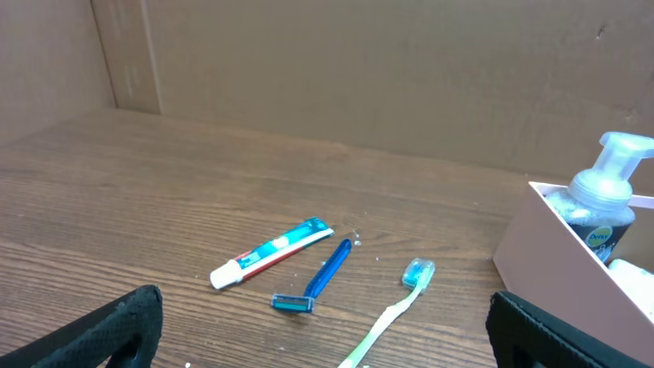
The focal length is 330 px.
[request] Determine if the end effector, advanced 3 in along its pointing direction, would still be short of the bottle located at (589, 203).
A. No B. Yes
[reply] B.
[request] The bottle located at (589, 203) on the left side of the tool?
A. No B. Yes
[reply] A.
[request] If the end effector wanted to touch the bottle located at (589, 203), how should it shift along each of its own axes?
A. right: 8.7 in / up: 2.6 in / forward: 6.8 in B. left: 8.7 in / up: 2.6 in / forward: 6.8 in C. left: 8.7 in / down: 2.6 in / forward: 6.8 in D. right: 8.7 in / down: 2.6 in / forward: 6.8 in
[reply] D.
